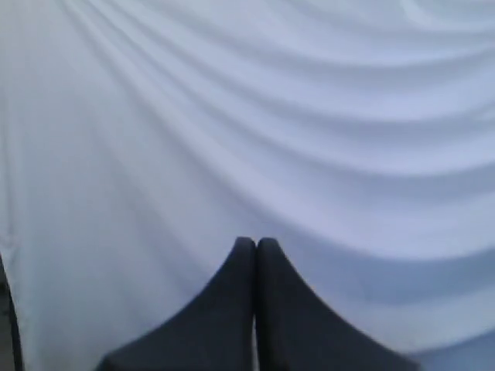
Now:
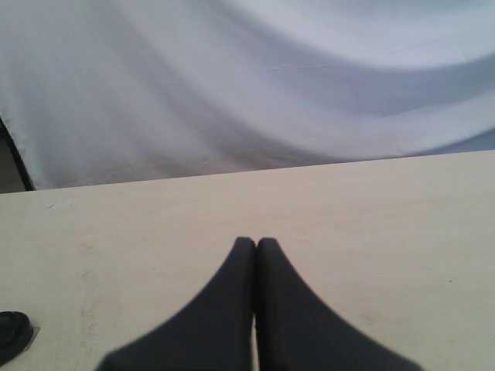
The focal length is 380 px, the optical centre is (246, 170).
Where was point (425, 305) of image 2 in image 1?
out of view
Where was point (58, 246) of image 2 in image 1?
out of view
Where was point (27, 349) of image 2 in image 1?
out of view
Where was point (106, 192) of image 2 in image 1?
out of view
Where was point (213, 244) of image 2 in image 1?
out of view
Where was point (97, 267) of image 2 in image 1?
out of view
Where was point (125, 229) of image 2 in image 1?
out of view
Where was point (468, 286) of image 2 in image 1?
out of view
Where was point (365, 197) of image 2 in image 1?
out of view
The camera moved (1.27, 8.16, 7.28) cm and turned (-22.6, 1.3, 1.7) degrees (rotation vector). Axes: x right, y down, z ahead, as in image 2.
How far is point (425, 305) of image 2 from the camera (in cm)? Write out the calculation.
Same point in image 1: out of view, so can't triangulate
Depth by eye ≈ 36.9 cm
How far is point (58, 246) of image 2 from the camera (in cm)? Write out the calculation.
Same point in image 1: out of view, so can't triangulate
Depth by eye ≈ 53.9 cm
